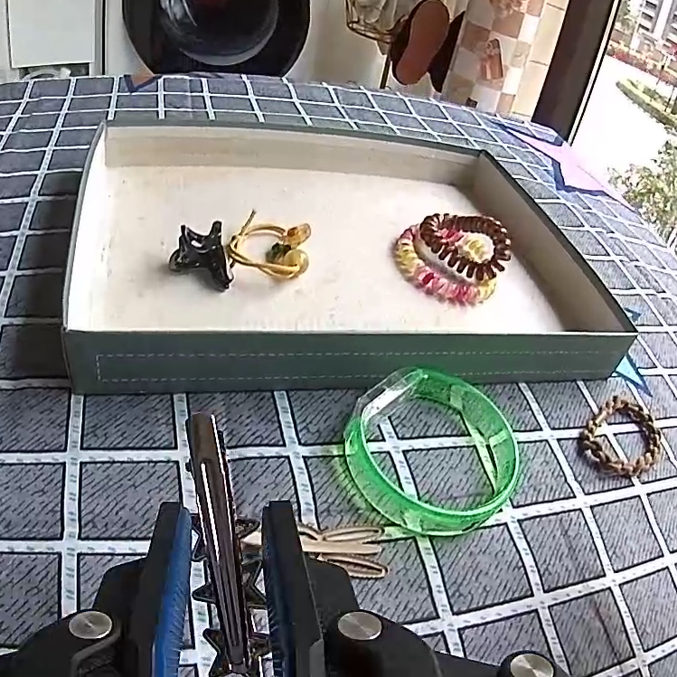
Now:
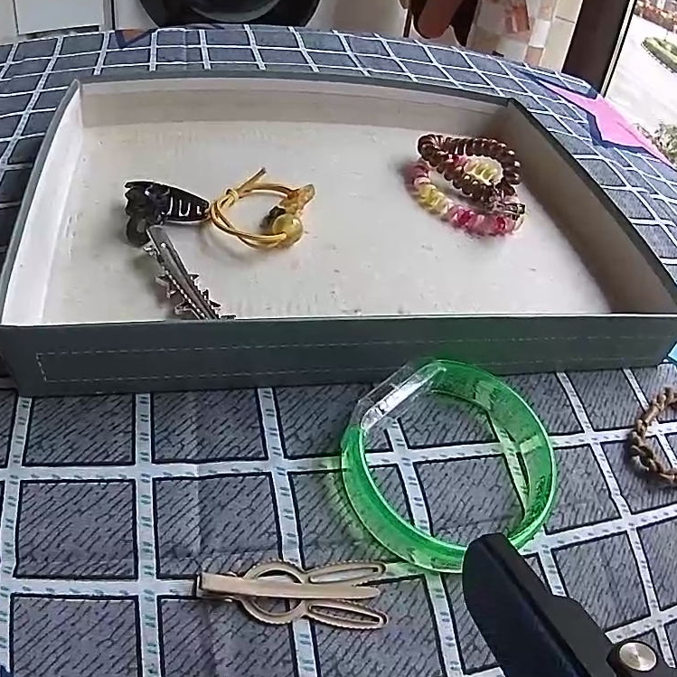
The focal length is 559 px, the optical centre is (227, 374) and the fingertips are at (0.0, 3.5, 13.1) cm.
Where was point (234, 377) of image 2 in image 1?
[255, 381]
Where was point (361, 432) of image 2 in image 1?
[361, 424]
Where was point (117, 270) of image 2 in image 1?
[151, 291]
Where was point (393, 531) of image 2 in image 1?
[392, 500]
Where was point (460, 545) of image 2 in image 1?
[446, 513]
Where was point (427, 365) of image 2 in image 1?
[411, 373]
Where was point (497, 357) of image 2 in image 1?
[468, 368]
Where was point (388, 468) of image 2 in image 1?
[382, 454]
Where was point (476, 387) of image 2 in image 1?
[451, 392]
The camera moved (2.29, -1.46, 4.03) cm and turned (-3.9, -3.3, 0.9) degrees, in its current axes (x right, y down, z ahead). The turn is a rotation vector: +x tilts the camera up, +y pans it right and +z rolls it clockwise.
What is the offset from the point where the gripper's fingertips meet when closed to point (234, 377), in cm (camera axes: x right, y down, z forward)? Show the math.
In image 1: (255, 381)
Lens distortion: small
With the camera's turn undone = (255, 381) rotated by (3.9, 3.3, -0.9) degrees = (287, 342)
Disparity in x = 287 - 234 = 53 px
Pixels from centre = 287 - 227 = 60 px
Depth = (focal length × move right - pixels from centre × move ahead) / disparity = (559 × 2.29 - 60 × 4.03) / 53 = (1280.11 - 241.8) / 53 = 1038.31 / 53 = 19.6 cm
Right of the camera = (x - centre x) × depth / focal length = (234 - 227) × 19.6 / 559 = 0.2 cm
Down from the camera = (y - centre y) × depth / focal length = (377 - 374) × 19.6 / 559 = 0.1 cm
From the fingertips = (right, down, depth) - fingertips = (0.2, 0.1, 19.6) - (0.0, 3.5, 13.1) = (0.2, -3.4, 6.5) cm
Would closing now pinch that exact spot? no
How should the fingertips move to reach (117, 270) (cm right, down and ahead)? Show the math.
In image 1: (151, 291)
Lens distortion: small
With the camera's turn undone = (151, 291) rotated by (3.9, 3.3, -0.9) degrees = (181, 253)
Disparity in x = 181 - 117 = 64 px
Pixels from centre = 181 - 227 = -46 px
Depth = (focal length × move right - pixels from centre × move ahead) / disparity = (559 × 2.29 - (-46) × 4.03) / 64 = (1280.11 - (-185.38)) / 64 = 1465.49 / 64 = 22.9 cm
Right of the camera ≈ -4.6 cm
Down from the camera ≈ -4.4 cm
From the fingertips = (right, down, depth) - fingertips = (-4.6, -4.4, 22.9) - (0.0, 3.5, 13.1) = (-4.6, -7.9, 9.8) cm
Would closing now pinch that exact spot? no
